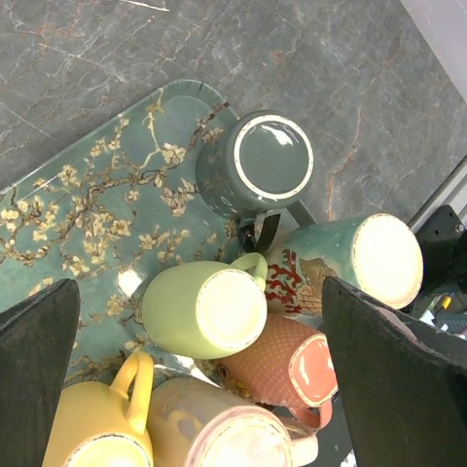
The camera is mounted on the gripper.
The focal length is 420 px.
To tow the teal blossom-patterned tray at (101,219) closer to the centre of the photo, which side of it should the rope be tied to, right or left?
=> right
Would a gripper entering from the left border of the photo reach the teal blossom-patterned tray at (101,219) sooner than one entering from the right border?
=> yes
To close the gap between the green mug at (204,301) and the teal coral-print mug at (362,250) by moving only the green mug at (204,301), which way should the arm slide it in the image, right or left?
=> right
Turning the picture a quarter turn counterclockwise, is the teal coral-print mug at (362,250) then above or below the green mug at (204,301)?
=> above
